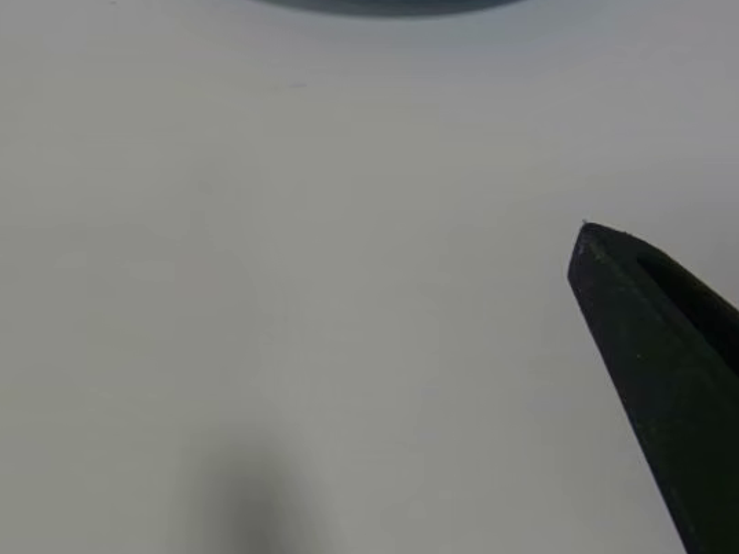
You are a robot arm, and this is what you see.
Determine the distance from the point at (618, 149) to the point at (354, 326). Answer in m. They're about 0.116 m apart.
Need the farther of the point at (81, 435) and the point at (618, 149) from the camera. The point at (618, 149) lies farther out.
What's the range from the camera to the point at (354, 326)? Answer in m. 0.235 m.
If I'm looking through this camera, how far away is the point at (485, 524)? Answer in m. 0.201 m.
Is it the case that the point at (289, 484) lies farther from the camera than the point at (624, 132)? No
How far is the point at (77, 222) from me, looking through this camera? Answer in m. Close to 0.250 m.
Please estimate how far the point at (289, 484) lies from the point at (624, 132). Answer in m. About 0.172 m, straight-line.
